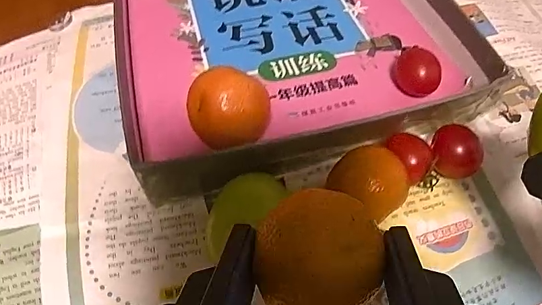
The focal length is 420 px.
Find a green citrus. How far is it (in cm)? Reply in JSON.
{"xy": [238, 202], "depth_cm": 17.3}
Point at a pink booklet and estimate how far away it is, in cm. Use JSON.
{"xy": [265, 19], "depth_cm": 28.6}
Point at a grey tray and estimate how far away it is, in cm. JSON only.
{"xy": [474, 46], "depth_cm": 26.8}
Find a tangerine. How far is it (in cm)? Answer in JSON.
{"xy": [370, 178], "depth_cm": 18.8}
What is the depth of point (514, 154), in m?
0.255
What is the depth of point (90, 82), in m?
0.245
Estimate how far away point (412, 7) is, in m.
0.316
